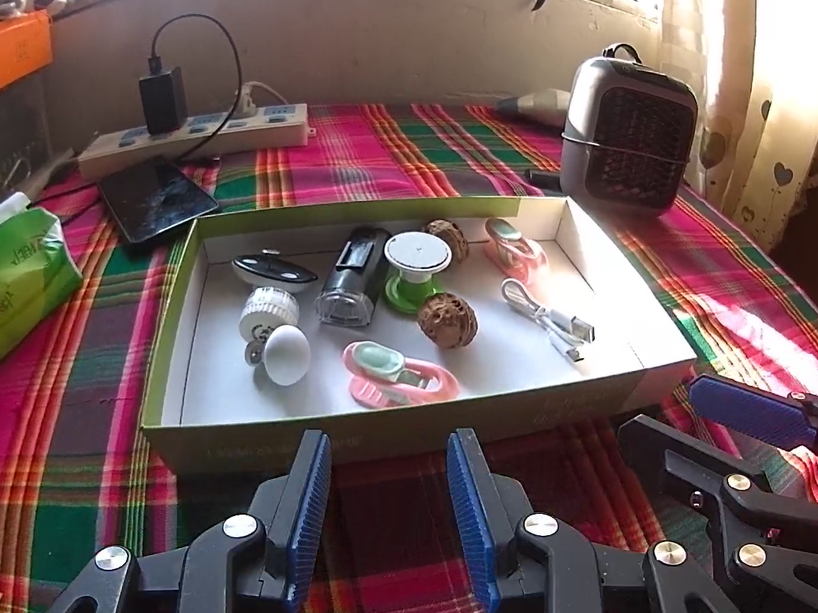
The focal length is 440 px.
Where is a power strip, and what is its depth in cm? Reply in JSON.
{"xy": [275, 126], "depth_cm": 35.1}
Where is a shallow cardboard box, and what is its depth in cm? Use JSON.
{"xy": [642, 350], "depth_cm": 21.3}
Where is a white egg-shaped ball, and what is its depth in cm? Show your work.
Position in the image: (287, 346)
Edges: (263, 355), (310, 355)
Size in pixels = 310 - 263 = 47 px
Real size ≈ 2.2 cm
Distance = focal length · real size / size in pixels = 440 · 2.2 / 47 = 20.6 cm
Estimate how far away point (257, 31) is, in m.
0.411
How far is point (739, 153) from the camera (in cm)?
41.6
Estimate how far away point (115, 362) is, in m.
0.193
